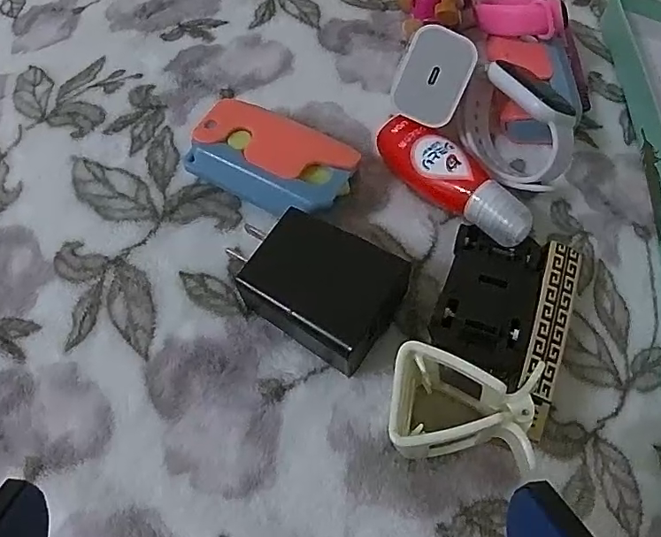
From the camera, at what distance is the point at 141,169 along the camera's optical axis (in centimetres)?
22.9

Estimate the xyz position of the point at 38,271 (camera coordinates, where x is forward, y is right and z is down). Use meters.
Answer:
(0.207, -0.123, -0.001)

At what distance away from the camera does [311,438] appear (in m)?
0.18

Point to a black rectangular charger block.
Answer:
[322,288]

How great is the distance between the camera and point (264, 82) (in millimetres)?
251

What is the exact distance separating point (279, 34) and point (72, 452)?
222mm

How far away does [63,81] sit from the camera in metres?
0.26

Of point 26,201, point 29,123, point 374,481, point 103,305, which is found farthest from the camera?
point 29,123

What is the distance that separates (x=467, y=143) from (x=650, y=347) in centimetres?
11.5

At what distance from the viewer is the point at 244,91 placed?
0.25m

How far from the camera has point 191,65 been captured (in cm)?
25.6

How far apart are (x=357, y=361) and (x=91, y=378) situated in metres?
0.10

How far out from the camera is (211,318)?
0.654ft

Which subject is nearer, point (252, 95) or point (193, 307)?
point (193, 307)

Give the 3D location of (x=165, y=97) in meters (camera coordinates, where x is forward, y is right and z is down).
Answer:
(0.247, -0.078, -0.084)

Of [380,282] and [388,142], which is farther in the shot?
[388,142]

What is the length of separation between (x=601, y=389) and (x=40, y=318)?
0.740ft

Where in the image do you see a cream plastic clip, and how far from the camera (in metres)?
(454, 407), 0.168 metres

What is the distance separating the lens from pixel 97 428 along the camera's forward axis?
18.0cm
